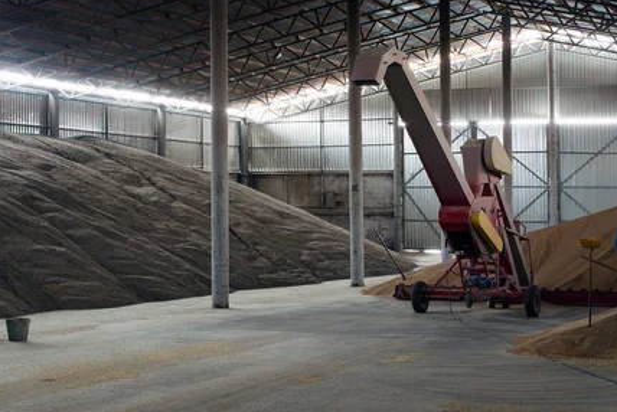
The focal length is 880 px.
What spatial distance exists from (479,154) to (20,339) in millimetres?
8909

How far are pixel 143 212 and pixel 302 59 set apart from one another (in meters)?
15.0

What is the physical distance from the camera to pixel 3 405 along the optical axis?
29.3ft

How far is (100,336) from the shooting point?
1470 centimetres

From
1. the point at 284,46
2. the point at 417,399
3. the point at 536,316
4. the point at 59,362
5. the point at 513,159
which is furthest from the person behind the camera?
the point at 513,159

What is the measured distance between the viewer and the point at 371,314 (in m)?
17.9

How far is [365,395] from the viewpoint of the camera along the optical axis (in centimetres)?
916

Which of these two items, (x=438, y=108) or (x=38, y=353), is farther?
(x=438, y=108)

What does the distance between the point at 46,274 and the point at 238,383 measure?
1070cm

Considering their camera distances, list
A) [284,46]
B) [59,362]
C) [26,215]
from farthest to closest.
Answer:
[284,46] > [26,215] > [59,362]

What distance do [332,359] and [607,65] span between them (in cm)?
3643

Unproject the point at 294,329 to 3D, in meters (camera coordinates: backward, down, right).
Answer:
(-15.55, 2.18, -0.24)

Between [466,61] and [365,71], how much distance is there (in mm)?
33399

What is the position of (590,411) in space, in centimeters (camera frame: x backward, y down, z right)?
(-813, 190, 261)

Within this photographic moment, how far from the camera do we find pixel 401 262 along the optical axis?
33383 mm

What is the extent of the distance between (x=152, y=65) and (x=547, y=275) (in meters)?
24.0

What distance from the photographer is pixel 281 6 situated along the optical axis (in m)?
31.2

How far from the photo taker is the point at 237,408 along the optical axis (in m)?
8.61

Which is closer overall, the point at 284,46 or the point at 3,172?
the point at 3,172

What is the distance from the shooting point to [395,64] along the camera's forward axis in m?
14.9

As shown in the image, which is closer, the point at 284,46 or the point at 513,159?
the point at 284,46

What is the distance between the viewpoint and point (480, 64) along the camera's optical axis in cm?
4542

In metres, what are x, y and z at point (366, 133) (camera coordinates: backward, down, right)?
(-48.14, -4.01, 3.21)
